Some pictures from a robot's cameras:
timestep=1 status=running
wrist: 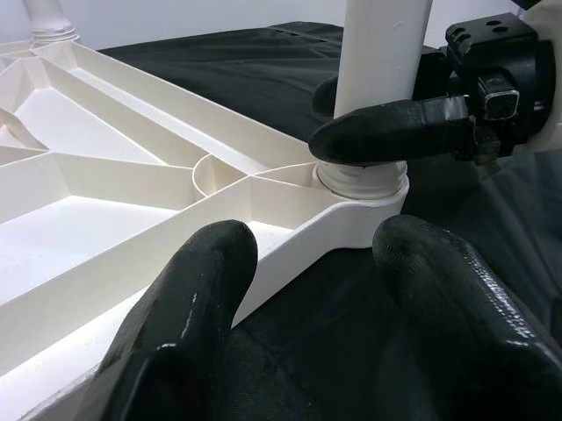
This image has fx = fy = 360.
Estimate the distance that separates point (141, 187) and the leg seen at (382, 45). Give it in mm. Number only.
163
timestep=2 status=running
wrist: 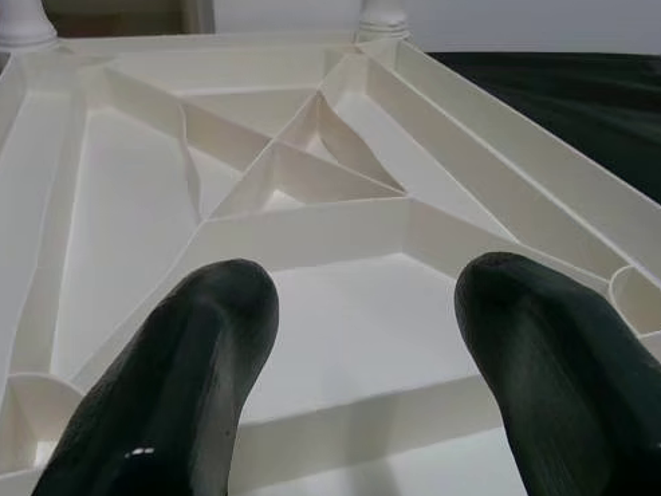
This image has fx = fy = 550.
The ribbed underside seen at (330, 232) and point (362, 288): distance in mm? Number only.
33
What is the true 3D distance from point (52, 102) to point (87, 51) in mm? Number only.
69
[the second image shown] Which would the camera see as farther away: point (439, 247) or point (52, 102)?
point (52, 102)
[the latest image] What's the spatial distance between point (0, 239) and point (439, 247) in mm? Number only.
201
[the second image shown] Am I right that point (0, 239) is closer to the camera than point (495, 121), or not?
Yes
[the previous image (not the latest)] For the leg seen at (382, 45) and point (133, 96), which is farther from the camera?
point (133, 96)
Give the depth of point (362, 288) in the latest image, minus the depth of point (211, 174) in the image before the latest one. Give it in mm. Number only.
41
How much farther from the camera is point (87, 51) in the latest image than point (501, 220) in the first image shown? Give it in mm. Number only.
199
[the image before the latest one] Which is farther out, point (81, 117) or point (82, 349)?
point (81, 117)
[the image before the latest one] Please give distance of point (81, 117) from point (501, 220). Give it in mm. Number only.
346
